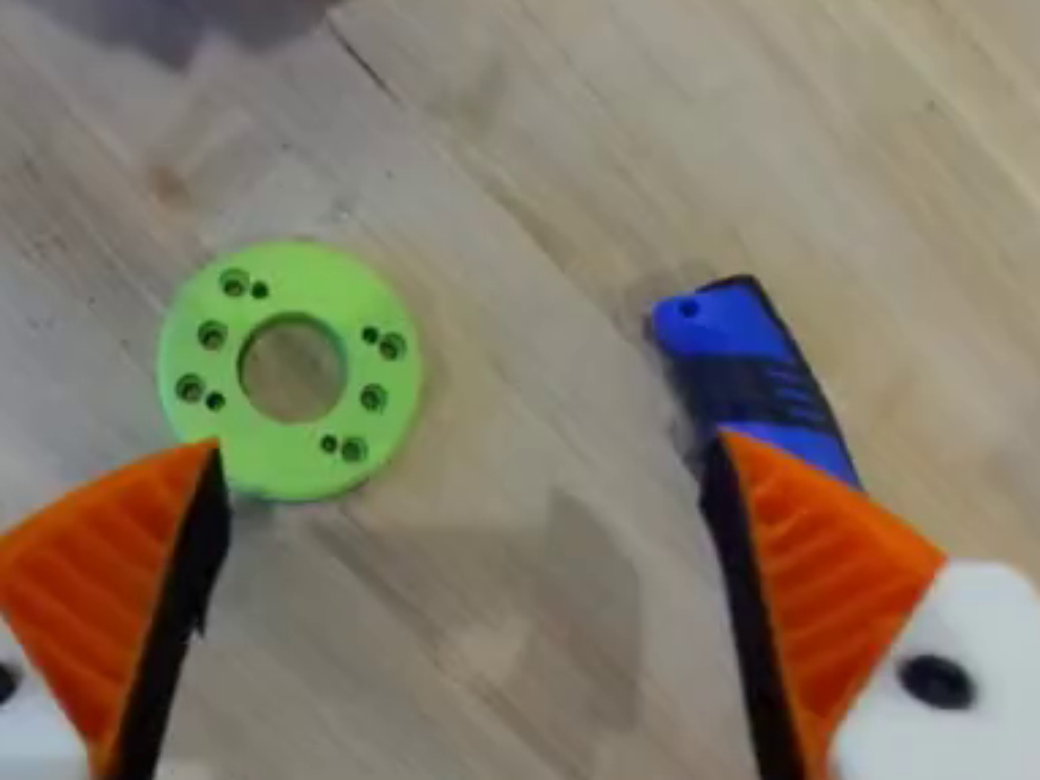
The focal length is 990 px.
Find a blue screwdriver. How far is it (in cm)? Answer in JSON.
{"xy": [756, 381], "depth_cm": 35.3}
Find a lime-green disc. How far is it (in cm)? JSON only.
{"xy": [289, 379], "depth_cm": 35.0}
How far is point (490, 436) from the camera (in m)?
0.369
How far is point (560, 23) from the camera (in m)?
0.390
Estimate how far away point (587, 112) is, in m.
0.389
